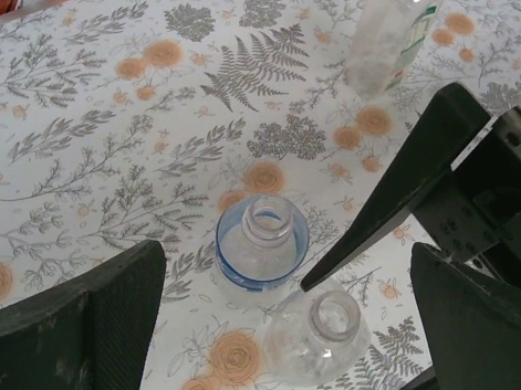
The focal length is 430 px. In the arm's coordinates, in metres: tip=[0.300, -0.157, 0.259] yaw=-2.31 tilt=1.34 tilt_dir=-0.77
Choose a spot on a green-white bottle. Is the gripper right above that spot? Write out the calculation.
Green-white bottle: pixel (396, 19)
Spot straight below the gripper: (256, 347)
Offset right in the picture ≈ 0.116 m
Offset up in the picture ≈ 0.279 m
Picture right, in the arm's axes = (cos(yaw), sin(yaw)) = (cos(-2.31), sin(-2.31)) = (-0.674, -0.739)
Picture up, in the arm's axes = (-sin(yaw), cos(yaw)) = (0.739, -0.674)
Move = offset right * picture right + offset up * picture up = 0.116 * (-0.674, -0.739) + 0.279 * (0.739, -0.674) = (0.128, -0.274) m
Target = tip + move = (0.300, -0.157) + (0.128, -0.274) = (0.428, -0.431) m
Distance to move = sqrt(0.128^2 + (-0.274)^2) = 0.302 m
Lined up (within 0.02 m)? 0.302 >= 0.02, so no
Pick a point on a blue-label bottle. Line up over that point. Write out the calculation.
Blue-label bottle: pixel (261, 244)
Spot straight below the gripper: (256, 347)
Offset right in the picture ≈ -0.004 m
Offset up in the picture ≈ 0.043 m
Picture right, in the arm's axes = (cos(yaw), sin(yaw)) = (cos(-2.31), sin(-2.31)) = (-0.674, -0.739)
Picture up, in the arm's axes = (-sin(yaw), cos(yaw)) = (0.739, -0.674)
Move = offset right * picture right + offset up * picture up = -0.004 * (-0.674, -0.739) + 0.043 * (0.739, -0.674) = (0.034, -0.026) m
Target = tip + move = (0.300, -0.157) + (0.034, -0.026) = (0.334, -0.183) m
Distance to move = sqrt(0.034^2 + (-0.026)^2) = 0.043 m
Lined up before moving (within 0.02 m)? 0.043 >= 0.02, so no
